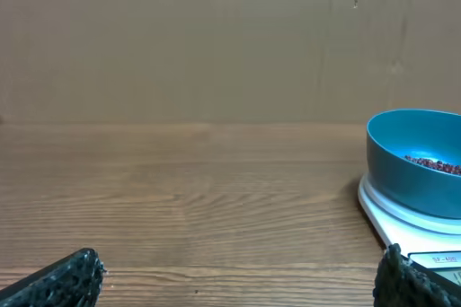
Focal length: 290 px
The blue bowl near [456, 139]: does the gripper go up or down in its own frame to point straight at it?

down

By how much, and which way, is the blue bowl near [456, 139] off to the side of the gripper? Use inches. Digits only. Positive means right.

10.9

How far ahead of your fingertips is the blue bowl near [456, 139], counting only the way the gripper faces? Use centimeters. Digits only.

28.1

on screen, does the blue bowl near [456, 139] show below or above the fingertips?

above

